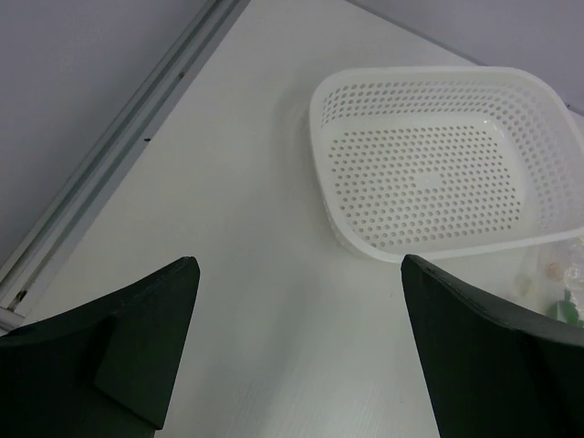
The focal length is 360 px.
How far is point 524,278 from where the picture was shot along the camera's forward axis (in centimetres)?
46.8

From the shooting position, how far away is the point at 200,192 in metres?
0.433

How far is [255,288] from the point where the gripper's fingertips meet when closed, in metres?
0.267

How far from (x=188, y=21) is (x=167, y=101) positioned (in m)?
0.150

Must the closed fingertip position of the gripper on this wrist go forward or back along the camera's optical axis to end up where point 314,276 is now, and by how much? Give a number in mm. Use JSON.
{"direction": "forward", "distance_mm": 273}

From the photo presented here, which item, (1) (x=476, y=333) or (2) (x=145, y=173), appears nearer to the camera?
(1) (x=476, y=333)

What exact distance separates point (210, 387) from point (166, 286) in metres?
0.295

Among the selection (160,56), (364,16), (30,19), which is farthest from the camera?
(364,16)

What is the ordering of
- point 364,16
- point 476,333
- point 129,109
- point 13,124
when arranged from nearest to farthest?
point 476,333 < point 13,124 < point 129,109 < point 364,16

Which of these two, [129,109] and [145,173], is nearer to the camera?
[145,173]

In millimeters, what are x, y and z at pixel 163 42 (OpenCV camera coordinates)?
(-189, -251, 501)

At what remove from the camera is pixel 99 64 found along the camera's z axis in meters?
0.412

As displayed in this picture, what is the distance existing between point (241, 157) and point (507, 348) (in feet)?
1.365

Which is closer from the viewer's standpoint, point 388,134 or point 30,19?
point 30,19

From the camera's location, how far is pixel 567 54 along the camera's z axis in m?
0.547

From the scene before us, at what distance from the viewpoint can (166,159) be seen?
44.1 cm

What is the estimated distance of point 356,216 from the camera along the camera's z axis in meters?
0.453

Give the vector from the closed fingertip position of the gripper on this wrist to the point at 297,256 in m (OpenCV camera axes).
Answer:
(0.000, 0.025, 0.277)

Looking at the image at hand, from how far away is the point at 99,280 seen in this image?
0.381 m

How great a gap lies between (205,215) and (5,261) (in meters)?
0.222

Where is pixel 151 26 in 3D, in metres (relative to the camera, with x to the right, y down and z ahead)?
(-0.193, -0.257, 0.471)

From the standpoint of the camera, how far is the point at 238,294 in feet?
1.313

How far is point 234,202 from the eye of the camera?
436 millimetres

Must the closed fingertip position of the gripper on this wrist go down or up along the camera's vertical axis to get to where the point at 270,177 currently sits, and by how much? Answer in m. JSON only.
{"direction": "up", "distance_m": 0.073}

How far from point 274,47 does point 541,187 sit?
17.12 inches

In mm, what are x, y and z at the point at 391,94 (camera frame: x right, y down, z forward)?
(125, -165, 469)

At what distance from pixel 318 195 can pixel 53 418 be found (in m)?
0.403
